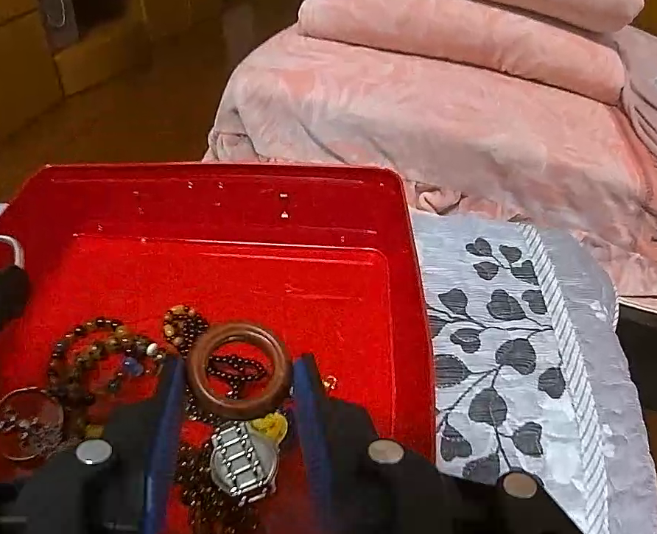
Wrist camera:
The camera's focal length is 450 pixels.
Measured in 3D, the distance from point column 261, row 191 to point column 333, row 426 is 21 centimeters.
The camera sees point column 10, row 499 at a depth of 6 centimeters.
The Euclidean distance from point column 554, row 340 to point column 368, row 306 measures 13 centimeters.
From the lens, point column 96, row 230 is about 30 centimeters away.
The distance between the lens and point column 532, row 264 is 31 centimeters.
